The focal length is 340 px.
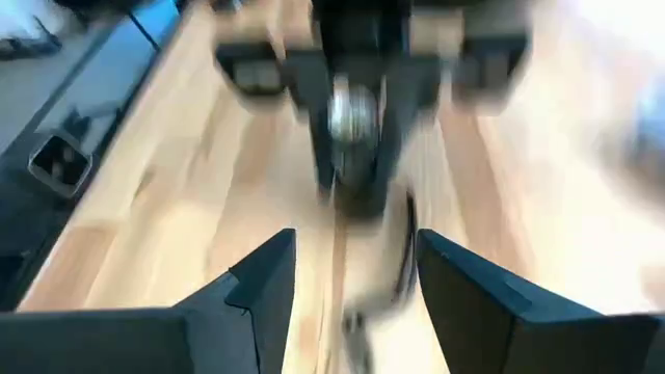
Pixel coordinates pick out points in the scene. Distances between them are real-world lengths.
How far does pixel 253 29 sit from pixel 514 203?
35.7 centimetres

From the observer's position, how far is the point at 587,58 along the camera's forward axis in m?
0.296

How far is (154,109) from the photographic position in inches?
13.76

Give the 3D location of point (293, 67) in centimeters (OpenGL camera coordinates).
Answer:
(-2.2, 6.9, -19.3)

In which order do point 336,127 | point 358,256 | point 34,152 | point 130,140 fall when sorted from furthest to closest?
point 130,140, point 34,152, point 358,256, point 336,127

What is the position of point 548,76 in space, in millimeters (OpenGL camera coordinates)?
(188, 97, -291)

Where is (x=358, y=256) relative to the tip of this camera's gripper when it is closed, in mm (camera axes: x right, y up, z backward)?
(7, -26, -111)

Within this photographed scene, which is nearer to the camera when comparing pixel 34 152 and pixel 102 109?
pixel 34 152

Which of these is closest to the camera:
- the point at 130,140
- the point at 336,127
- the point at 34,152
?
the point at 336,127

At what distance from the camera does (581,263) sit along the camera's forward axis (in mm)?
196

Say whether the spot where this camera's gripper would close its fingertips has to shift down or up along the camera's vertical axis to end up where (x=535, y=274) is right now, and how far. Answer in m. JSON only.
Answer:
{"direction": "down", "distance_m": 0.033}

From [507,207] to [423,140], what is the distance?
81mm

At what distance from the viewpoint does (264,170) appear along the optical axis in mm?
277

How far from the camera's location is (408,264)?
8.33 inches

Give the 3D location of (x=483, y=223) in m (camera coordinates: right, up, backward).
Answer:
(0.099, -0.024, -0.220)

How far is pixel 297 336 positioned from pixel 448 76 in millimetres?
184

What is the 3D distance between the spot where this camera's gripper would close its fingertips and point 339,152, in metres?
0.081

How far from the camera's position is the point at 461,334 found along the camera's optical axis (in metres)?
0.076

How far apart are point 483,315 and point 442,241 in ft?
0.096

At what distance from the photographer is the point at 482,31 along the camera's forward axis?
19.3cm

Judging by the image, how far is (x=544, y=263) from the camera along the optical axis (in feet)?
0.653

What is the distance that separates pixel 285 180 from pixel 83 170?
191 millimetres

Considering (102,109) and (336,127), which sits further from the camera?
(102,109)

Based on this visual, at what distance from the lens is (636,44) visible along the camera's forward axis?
29.7 cm

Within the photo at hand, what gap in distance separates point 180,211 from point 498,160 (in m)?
0.246

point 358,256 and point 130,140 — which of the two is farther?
point 130,140

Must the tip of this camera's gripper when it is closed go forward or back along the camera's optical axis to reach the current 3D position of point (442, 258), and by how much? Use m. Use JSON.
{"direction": "back", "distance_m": 0.025}
